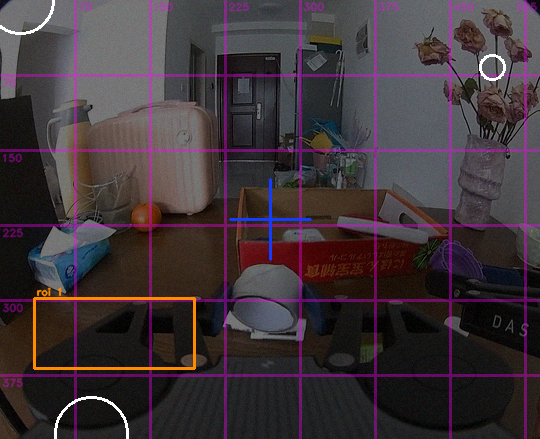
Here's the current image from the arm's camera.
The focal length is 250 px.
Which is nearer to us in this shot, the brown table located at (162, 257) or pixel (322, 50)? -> The brown table located at (162, 257)
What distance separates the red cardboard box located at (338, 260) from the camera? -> Around 32.5 centimetres
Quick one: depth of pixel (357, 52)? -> Around 191.9 centimetres
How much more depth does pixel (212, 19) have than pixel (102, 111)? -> Around 82.5 centimetres
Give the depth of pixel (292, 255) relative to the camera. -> Around 31.6 centimetres
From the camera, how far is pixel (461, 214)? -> Around 53.3 centimetres
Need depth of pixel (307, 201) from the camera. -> Around 53.0 centimetres
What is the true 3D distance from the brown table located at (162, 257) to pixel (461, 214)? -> Around 71.5 centimetres
